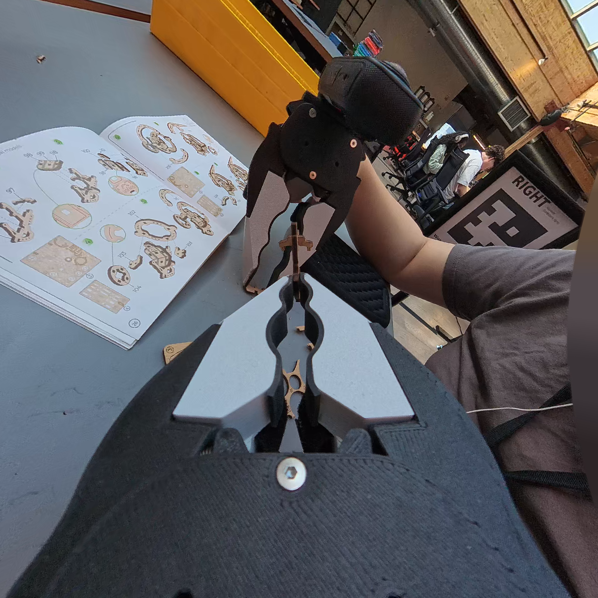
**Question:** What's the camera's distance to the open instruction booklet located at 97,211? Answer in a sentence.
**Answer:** The depth is 18.1 cm.

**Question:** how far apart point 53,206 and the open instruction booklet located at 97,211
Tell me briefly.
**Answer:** Just about 2.3 cm.

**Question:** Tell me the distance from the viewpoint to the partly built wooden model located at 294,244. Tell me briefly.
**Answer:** Approximately 16.7 cm.

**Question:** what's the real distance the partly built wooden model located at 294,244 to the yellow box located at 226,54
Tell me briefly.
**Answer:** Around 41.9 cm, point to point.

